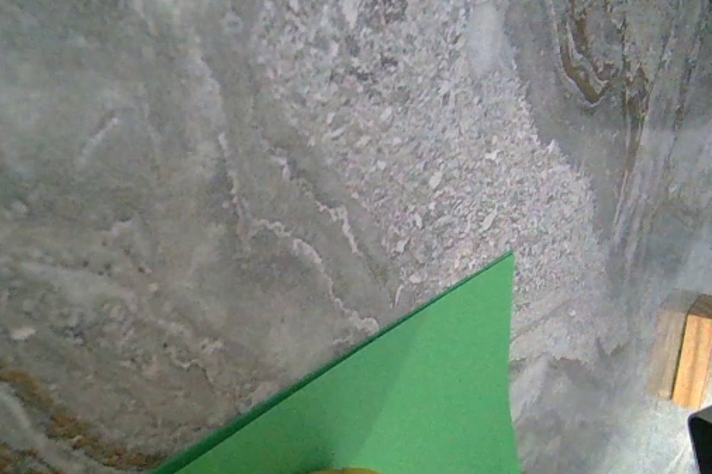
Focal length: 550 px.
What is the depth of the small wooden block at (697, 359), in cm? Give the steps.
Physical size: about 6.5 cm
Edges: (688, 406), (711, 296)
Apparent size = sqrt((711 - 688)^2 + (406 - 296)^2) = 112 px
Distance = focal length * physical size / apparent size = 550 * 6.5 / 112 = 31.9 cm
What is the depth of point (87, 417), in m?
0.06
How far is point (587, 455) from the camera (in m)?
0.21
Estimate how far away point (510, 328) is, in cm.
13.3
